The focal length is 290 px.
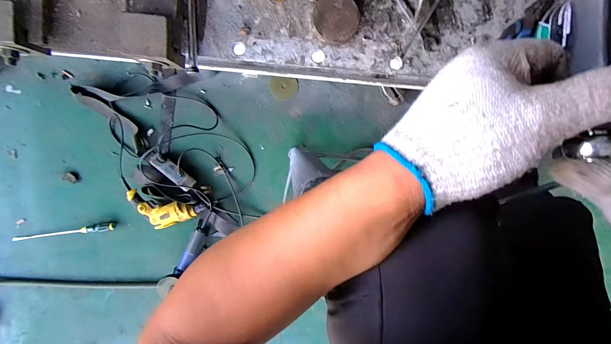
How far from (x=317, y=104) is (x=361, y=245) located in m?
0.924

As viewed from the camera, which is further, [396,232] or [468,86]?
[396,232]

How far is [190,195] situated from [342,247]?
3.165 feet

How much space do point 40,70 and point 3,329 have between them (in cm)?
100.5

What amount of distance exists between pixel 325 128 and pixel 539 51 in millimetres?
920

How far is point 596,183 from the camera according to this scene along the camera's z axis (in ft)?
0.651

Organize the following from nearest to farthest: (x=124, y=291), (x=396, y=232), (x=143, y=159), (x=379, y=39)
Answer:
(x=396, y=232)
(x=379, y=39)
(x=143, y=159)
(x=124, y=291)

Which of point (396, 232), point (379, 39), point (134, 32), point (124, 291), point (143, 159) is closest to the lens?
point (396, 232)

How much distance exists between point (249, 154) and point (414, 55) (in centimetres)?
69.4

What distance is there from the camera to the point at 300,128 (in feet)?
3.561

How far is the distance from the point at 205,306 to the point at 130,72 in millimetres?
1079

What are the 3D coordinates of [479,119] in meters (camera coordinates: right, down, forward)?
(0.094, -0.028, 0.160)

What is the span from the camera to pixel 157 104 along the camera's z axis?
1056 millimetres

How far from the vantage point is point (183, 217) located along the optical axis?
3.432 ft

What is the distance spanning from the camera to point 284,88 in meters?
1.057

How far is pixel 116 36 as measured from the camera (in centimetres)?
50.1

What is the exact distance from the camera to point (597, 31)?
0.173 m

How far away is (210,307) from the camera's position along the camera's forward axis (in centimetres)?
21.4

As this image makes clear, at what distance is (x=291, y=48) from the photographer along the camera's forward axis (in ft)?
1.776

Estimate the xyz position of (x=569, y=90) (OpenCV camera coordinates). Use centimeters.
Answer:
(13.7, -4.2, 15.4)

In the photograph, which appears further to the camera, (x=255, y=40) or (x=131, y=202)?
(x=131, y=202)

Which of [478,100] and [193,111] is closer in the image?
[478,100]

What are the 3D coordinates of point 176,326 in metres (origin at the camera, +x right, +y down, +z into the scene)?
(-0.097, 0.116, 0.218)
